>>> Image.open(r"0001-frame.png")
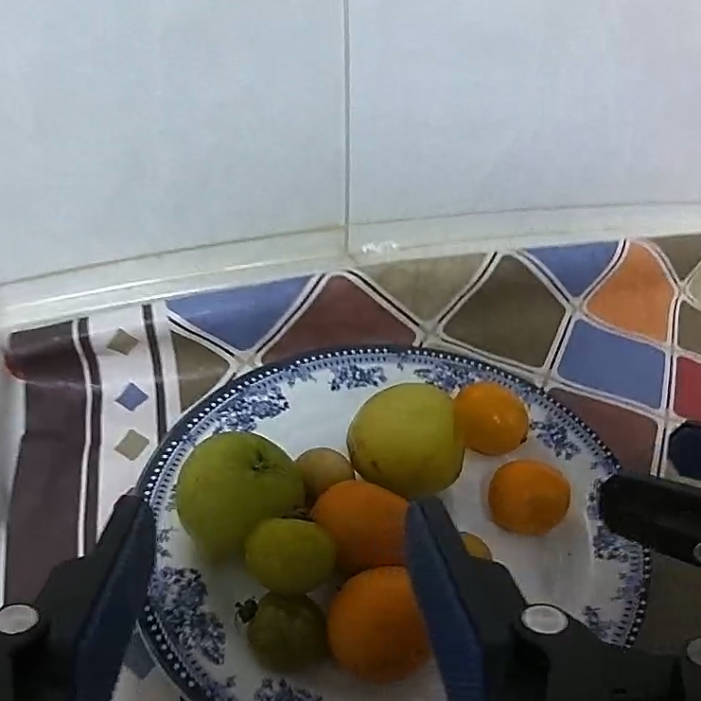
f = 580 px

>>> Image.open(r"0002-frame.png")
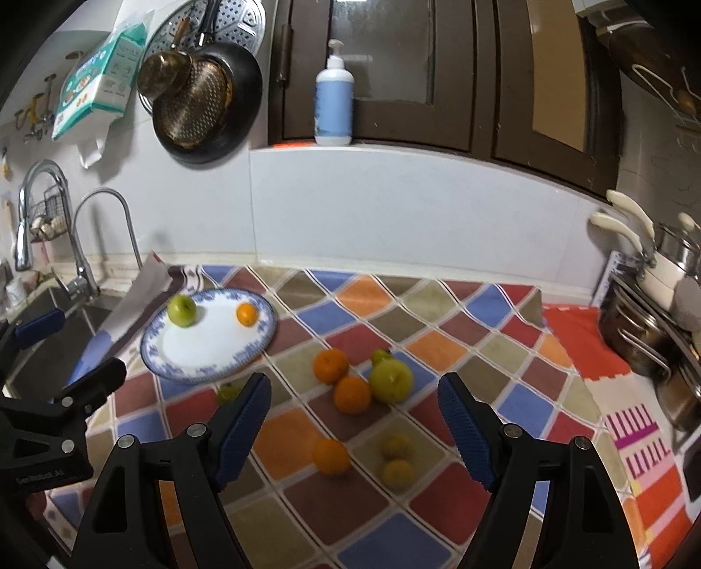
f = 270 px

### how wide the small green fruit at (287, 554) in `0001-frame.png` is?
3.0 centimeters

